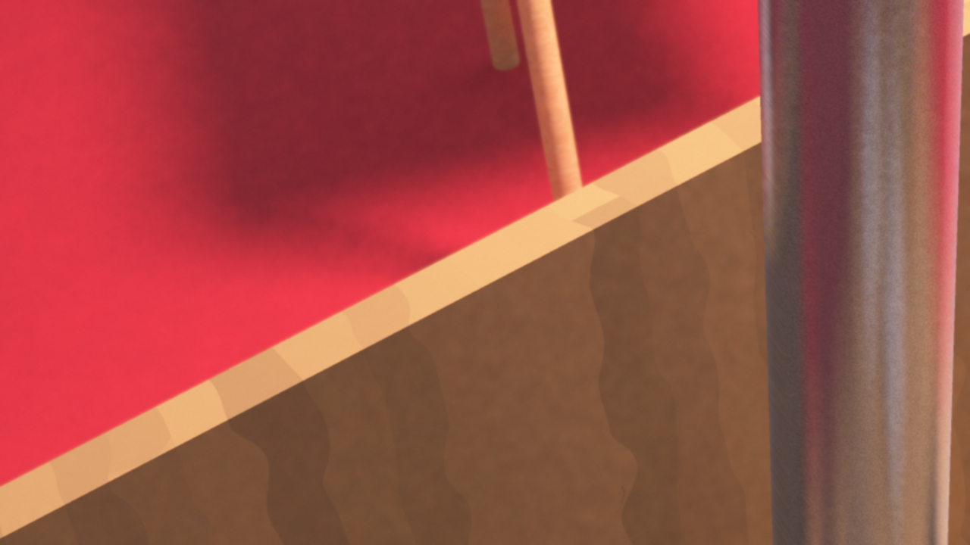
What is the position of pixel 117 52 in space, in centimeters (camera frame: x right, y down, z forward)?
(-40.3, -24.1, 290.4)

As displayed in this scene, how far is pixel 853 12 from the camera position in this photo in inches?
23.73

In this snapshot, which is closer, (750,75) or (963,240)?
(963,240)

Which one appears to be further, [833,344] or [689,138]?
[689,138]

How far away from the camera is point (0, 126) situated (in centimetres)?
282.7

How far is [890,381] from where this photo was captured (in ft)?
2.210

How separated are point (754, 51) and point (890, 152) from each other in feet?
6.902

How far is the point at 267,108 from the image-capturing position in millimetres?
2774

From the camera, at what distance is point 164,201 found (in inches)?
105.31

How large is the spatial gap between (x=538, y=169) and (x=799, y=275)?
1.960 m

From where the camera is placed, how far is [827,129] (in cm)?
62.6

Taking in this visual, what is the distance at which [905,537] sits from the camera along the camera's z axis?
2.332ft

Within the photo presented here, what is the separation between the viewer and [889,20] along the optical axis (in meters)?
0.604

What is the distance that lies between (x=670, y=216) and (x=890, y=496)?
0.524ft

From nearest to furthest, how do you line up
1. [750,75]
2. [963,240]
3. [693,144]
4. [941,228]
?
[941,228] < [693,144] < [963,240] < [750,75]

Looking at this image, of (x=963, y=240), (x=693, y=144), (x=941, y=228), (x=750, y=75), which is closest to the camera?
(x=941, y=228)

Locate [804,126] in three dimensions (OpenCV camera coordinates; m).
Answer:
(0.076, -0.035, 0.630)

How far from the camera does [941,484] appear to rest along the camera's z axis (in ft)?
2.335

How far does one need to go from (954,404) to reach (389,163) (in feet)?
5.701

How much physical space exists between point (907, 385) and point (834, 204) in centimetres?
6.3

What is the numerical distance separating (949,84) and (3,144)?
7.417 ft

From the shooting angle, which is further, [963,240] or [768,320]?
[963,240]

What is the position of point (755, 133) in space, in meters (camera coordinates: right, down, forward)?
(0.086, -0.044, 0.840)
